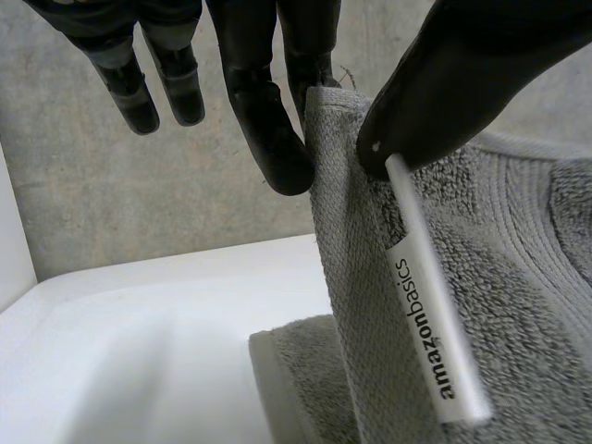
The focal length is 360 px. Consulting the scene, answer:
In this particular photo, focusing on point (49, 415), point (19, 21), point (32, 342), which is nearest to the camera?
point (49, 415)

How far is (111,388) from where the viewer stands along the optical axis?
259mm

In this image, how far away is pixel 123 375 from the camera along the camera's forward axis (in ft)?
0.901

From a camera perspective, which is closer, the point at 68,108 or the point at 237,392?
the point at 237,392

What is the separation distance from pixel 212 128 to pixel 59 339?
35.8 centimetres

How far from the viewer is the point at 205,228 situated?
592 mm

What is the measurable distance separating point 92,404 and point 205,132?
0.417 meters

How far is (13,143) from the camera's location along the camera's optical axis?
1.645 ft

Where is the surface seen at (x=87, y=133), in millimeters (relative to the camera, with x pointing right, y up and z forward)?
(-304, 133, 523)

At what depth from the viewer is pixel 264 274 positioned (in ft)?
1.510

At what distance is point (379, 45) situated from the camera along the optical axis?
2.008ft

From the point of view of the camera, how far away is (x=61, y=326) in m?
0.353

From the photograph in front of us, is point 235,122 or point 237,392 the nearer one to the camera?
point 237,392

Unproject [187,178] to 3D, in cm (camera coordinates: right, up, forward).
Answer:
(-17.2, 7.4, 57.0)

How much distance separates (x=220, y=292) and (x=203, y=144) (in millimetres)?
265

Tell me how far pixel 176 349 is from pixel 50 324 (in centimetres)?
15.7

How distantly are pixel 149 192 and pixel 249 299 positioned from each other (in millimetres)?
278

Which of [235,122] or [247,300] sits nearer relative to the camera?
[247,300]

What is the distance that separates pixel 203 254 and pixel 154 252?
8.1 centimetres

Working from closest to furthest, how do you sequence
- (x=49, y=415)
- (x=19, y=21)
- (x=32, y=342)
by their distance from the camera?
(x=49, y=415)
(x=32, y=342)
(x=19, y=21)

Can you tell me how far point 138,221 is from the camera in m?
0.563

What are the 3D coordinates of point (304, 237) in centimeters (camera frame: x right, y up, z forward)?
(1.3, -2.1, 61.9)

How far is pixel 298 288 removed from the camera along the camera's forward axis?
41.0 centimetres
